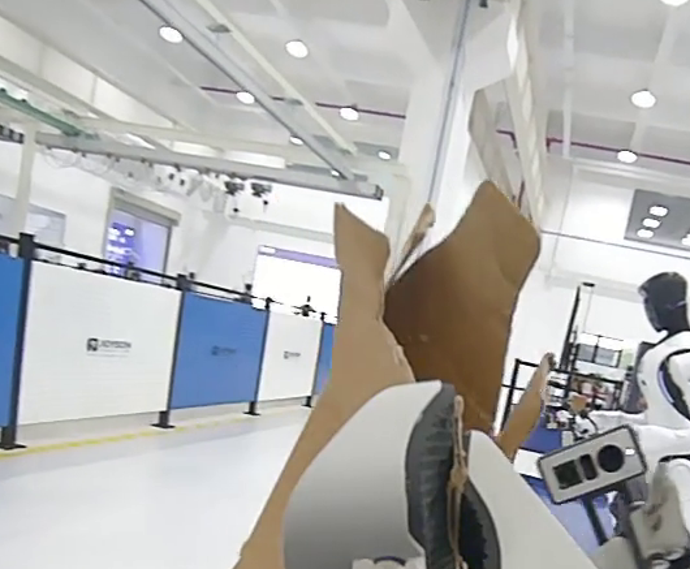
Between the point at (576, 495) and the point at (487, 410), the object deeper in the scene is the point at (576, 495).
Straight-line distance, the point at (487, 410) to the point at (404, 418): 56 mm.
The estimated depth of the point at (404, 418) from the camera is 112 mm.
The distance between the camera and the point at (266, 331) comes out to 5534 mm.
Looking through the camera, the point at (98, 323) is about 4062 mm away.
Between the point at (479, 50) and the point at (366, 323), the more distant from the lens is the point at (479, 50).
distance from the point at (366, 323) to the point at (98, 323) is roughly 4179 mm
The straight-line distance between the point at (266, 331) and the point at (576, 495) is 5242 mm.
